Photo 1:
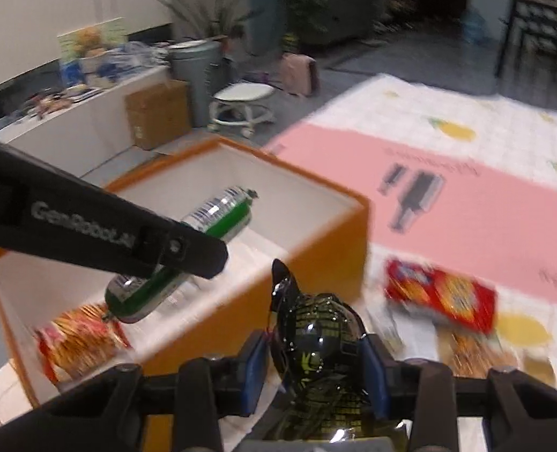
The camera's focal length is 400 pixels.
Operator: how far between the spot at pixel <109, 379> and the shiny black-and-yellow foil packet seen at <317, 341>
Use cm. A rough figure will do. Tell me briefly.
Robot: 7 cm or so.
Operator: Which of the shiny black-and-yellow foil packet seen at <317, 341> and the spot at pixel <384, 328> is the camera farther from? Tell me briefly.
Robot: The spot at pixel <384, 328>, it's more distant.
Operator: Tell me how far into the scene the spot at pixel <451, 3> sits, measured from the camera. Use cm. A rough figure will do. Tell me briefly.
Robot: 461 cm.
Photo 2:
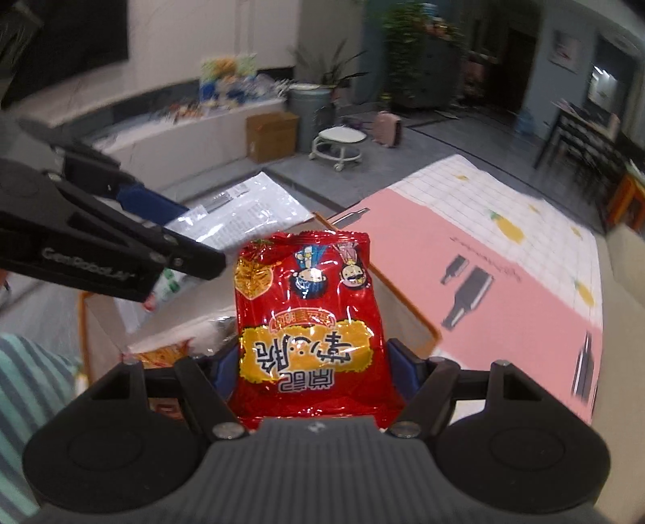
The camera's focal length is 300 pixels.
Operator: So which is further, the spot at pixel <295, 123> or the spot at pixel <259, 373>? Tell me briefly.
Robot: The spot at pixel <295, 123> is further away.
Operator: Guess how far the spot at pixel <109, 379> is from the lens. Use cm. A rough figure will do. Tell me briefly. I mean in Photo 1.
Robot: It's about 8 cm away.
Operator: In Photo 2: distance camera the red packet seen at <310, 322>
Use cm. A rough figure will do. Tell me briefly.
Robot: About 13 cm from the camera.
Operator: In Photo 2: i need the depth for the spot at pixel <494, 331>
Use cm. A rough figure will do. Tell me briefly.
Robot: Close to 39 cm.
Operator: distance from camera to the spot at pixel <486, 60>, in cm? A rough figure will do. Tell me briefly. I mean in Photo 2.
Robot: It's roughly 370 cm from the lens.
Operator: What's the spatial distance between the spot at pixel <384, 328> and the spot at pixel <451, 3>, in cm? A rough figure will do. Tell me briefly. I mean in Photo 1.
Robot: Around 580 cm, point to point.
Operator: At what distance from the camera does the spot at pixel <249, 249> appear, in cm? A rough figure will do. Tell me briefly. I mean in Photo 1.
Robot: Estimated at 47 cm.
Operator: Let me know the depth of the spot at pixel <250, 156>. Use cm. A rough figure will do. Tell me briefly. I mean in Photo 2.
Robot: About 162 cm from the camera.
